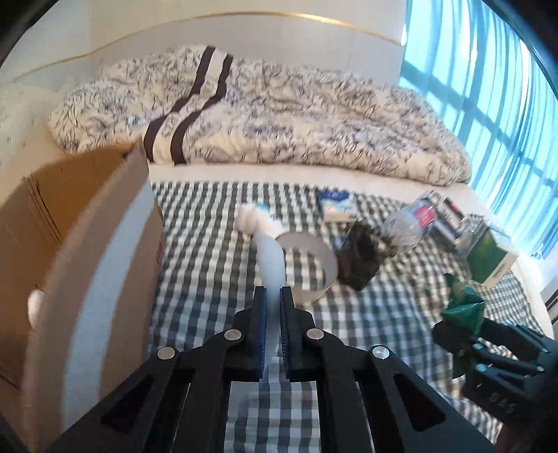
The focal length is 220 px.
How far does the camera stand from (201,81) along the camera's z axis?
1.808ft

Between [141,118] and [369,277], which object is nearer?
[369,277]

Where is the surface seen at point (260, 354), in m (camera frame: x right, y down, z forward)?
(-0.003, 0.042, 0.069)

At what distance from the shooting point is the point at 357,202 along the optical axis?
34.4cm

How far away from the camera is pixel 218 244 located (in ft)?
0.877

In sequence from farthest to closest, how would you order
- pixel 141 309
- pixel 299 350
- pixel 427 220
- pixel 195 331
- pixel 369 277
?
pixel 427 220
pixel 369 277
pixel 195 331
pixel 141 309
pixel 299 350

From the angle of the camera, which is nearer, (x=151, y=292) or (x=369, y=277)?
(x=151, y=292)

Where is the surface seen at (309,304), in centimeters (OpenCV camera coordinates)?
(4.1, 6.8, 21.2)

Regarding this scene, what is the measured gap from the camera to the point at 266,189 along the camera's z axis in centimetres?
35.6

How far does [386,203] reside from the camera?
1.131 feet

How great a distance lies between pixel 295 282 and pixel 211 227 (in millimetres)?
140

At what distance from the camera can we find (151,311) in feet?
0.608

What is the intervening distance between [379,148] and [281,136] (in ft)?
0.755

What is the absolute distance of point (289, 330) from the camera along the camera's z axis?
81 millimetres

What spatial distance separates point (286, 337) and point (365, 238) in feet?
0.620

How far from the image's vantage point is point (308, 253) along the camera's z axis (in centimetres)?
26.3

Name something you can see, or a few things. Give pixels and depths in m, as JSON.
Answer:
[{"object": "white wad", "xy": [249, 217], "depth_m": 0.262}, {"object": "open cardboard box", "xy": [87, 244], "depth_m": 0.088}, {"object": "white foam tube", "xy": [270, 258], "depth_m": 0.141}]

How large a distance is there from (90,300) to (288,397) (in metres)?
0.162
